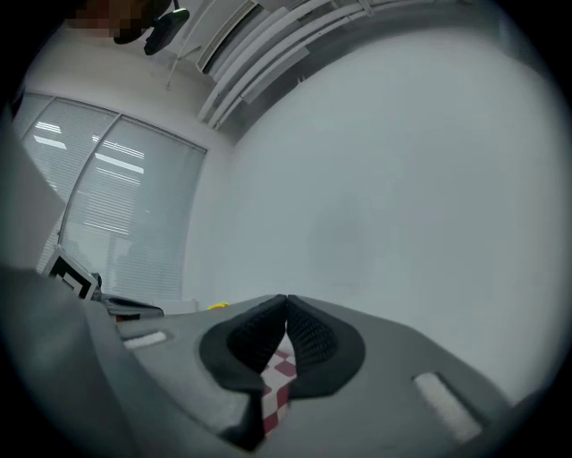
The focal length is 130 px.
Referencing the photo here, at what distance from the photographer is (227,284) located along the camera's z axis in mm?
866

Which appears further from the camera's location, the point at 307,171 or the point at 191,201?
the point at 191,201

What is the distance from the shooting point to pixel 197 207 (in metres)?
1.11

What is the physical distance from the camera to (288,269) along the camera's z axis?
543 millimetres

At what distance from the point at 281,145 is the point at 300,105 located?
1.259ft

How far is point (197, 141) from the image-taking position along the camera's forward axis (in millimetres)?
1187

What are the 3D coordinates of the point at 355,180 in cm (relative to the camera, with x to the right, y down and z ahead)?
(23.6, -17.1, 42.7)

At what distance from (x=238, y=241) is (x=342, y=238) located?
67.9 centimetres

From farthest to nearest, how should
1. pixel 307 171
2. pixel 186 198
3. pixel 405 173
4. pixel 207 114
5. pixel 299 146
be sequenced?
pixel 207 114, pixel 186 198, pixel 299 146, pixel 307 171, pixel 405 173

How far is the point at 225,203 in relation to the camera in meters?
1.17

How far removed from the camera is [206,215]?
45.73 inches

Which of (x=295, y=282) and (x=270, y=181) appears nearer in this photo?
(x=295, y=282)

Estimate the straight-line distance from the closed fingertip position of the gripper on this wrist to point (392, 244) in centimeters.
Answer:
35.9

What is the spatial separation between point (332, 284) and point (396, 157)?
461mm

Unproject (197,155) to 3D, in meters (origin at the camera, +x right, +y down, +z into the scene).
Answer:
(-0.977, -0.801, 1.191)

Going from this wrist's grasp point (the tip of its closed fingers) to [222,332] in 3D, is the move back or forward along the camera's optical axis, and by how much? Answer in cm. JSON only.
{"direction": "back", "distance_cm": 5.4}

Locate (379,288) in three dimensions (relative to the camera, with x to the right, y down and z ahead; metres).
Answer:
(0.251, 0.161, 0.310)

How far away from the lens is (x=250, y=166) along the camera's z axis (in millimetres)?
1007

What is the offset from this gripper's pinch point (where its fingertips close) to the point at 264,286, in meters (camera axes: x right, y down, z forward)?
(-0.107, 0.225, 0.514)

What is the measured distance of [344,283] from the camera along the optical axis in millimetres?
381

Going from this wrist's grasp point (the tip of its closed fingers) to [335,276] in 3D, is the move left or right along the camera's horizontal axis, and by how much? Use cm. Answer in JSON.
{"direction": "right", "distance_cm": 16.1}

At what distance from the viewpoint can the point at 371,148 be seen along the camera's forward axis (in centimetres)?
40.0

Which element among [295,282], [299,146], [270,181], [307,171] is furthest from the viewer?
[270,181]

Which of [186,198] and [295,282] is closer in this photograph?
[295,282]

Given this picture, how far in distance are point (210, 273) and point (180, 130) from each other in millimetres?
1552

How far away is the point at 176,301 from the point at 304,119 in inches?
61.78

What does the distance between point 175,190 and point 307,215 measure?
122.9 centimetres
